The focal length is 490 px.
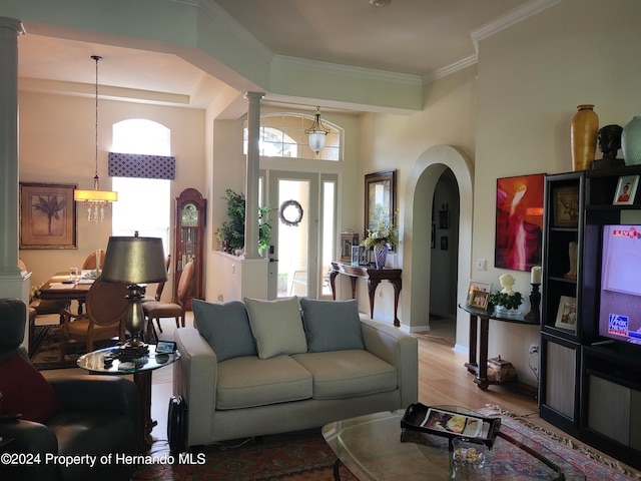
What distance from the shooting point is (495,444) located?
234 cm

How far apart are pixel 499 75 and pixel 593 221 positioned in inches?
78.2

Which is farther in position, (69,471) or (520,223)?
(520,223)

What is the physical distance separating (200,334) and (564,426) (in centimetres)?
268

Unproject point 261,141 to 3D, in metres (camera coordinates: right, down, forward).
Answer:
(-0.92, -1.56, 7.69)

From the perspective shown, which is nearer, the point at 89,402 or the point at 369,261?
the point at 89,402

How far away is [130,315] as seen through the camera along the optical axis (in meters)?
2.99

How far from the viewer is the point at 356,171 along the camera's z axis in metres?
8.24

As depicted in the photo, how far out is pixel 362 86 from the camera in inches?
242

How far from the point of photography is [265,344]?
3541 mm

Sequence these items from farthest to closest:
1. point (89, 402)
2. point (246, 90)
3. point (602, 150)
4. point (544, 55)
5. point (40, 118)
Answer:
point (40, 118)
point (246, 90)
point (544, 55)
point (602, 150)
point (89, 402)

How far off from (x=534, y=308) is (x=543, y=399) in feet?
2.61

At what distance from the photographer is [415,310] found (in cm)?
666

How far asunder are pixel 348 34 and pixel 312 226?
3.62 metres

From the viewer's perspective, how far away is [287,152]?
784 centimetres

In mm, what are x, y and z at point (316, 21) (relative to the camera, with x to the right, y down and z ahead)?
(-34, -2096, 4664)

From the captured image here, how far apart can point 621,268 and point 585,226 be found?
35cm

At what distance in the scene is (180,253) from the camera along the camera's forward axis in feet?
25.1

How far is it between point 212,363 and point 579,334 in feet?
8.14

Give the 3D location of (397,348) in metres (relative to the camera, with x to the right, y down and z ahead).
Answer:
(0.54, 0.77, 3.46)

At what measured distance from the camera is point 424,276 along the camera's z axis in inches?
263

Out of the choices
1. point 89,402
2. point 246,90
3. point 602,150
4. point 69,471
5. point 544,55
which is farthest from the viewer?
point 246,90

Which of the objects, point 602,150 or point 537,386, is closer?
point 602,150
